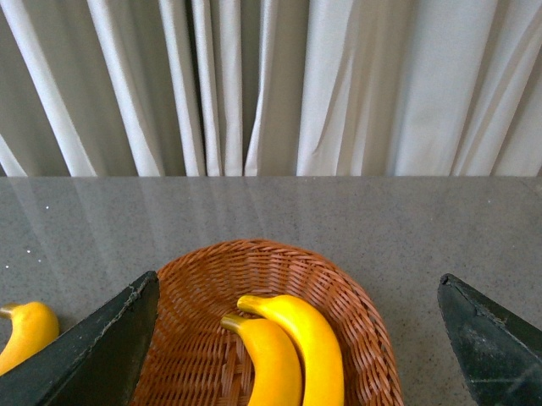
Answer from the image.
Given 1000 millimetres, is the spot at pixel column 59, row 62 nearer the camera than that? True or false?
true

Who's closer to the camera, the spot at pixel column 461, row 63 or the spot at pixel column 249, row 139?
the spot at pixel column 461, row 63

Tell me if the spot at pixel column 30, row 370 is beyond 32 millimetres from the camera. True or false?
true

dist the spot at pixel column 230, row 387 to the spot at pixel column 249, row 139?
448 millimetres

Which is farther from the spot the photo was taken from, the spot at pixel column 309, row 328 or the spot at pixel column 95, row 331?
the spot at pixel column 309, row 328

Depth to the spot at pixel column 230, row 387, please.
302 millimetres

